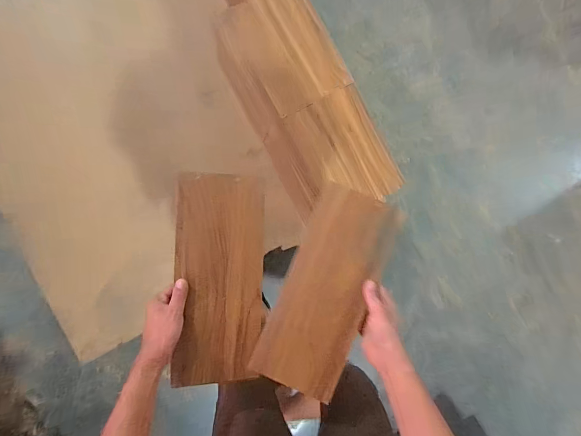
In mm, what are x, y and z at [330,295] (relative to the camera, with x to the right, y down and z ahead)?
(68, 132, 518)

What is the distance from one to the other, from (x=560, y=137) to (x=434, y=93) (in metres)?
0.66

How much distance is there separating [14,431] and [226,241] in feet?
4.26

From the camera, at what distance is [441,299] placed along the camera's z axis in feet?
4.46

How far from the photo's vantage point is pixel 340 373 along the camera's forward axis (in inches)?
19.65

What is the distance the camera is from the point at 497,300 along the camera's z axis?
1.40 metres

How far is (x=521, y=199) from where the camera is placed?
147.4 cm

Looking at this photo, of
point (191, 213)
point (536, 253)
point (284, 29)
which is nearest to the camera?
point (191, 213)

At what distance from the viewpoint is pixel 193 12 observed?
3.542 feet

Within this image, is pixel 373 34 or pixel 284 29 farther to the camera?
pixel 373 34

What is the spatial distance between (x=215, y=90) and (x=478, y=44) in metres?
1.21

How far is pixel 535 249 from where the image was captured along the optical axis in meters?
1.47

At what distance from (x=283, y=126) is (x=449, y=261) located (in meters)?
1.00

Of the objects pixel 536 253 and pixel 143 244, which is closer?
pixel 143 244

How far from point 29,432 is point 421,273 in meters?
1.61

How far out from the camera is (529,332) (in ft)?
4.55

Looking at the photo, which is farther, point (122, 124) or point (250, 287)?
point (122, 124)

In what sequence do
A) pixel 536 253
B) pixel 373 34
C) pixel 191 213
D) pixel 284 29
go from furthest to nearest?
pixel 536 253
pixel 373 34
pixel 284 29
pixel 191 213

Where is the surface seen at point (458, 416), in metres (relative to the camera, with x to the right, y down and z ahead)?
(0.723, 0.855, 1.307)

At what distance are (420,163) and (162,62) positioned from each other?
3.691ft

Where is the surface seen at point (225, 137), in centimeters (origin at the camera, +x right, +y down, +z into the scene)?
(-26.8, -33.3, 124.5)

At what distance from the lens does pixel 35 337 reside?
1.17 m

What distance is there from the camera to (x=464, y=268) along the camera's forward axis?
1384 mm
